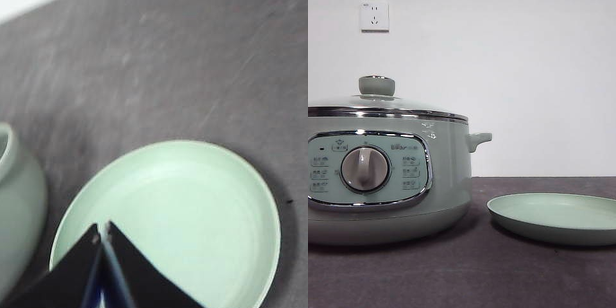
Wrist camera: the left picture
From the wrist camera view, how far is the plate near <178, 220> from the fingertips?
9.2 in.

